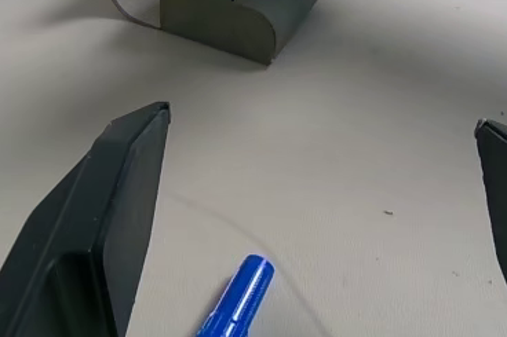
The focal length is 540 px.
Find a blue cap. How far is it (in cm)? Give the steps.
Pixel: (225, 328)
Opposite edges: (220, 299), (253, 320)
Apparent size = sqrt((253 - 220)^2 + (320 - 299)^2) = 39 px
Actual size: about 1.1 cm
Depth = focal length * actual size / apparent size = 540 * 1.1 / 39 = 15.2 cm
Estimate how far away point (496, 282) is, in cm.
16.9
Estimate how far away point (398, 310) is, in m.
0.160
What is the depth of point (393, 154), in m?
0.205
